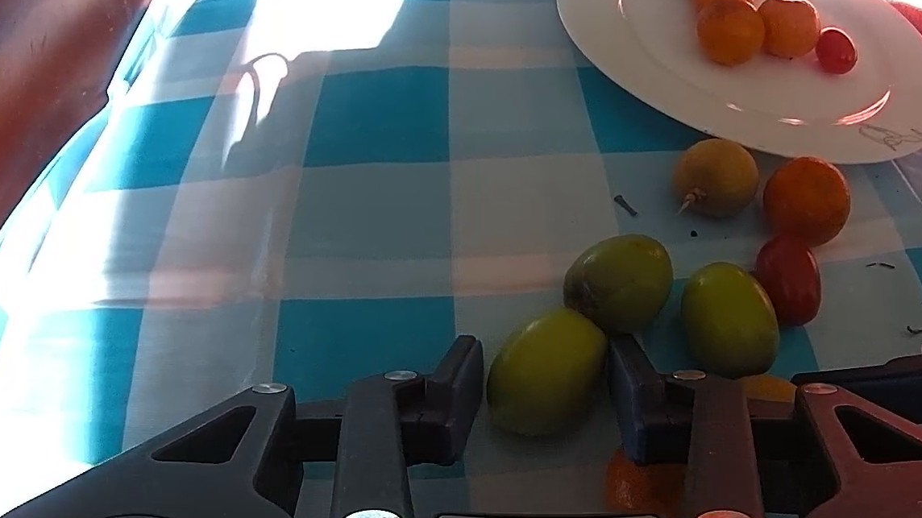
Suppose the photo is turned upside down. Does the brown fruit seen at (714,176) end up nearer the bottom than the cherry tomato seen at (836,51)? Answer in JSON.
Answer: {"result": "no"}
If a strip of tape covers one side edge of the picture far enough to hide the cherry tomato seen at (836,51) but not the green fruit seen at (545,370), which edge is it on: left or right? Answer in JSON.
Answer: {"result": "right"}
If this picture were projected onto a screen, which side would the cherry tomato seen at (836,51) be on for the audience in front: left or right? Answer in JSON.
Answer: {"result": "right"}
